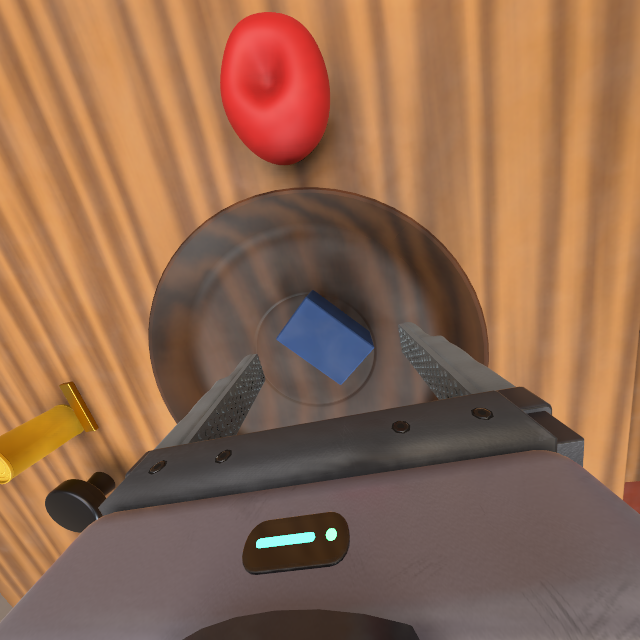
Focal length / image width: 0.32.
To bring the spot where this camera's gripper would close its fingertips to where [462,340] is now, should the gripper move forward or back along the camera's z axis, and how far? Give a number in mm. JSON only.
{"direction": "forward", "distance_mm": 57}

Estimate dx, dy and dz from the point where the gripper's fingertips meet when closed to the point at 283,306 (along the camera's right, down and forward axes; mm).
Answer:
(-53, -43, 110)

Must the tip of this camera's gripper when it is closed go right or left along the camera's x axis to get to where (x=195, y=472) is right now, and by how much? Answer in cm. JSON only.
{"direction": "left", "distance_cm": 4.1}

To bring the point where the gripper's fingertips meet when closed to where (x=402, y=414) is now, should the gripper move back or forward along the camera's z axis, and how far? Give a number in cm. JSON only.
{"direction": "back", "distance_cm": 11.7}

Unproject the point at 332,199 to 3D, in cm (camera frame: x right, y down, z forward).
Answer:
(1.1, -10.6, 20.6)

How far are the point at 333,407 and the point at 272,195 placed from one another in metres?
0.27

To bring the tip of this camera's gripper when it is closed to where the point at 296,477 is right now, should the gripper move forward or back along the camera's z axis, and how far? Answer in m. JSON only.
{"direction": "back", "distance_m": 0.129}

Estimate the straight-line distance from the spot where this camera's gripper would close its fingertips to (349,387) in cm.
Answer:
15.0

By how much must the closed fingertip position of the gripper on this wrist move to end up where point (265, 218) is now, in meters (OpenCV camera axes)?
(-0.060, -0.125, 0.046)

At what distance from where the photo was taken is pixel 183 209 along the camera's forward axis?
281 millimetres

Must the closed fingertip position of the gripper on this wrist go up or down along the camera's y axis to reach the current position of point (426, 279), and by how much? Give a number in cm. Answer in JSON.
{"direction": "up", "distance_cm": 6.7}

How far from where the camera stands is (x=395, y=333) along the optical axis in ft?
0.92

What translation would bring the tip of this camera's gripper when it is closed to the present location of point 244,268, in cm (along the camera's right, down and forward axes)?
(-9.4, -8.5, 8.7)

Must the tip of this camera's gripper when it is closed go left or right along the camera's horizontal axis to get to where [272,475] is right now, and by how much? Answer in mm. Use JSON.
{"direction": "left", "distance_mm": 19}

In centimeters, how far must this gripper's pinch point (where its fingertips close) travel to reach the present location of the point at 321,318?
6.1

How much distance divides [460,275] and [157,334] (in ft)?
1.04

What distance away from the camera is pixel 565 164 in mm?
231

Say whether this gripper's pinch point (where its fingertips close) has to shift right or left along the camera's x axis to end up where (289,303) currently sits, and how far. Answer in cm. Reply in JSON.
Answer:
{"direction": "left", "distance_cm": 4.5}

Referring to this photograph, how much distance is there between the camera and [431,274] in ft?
0.76
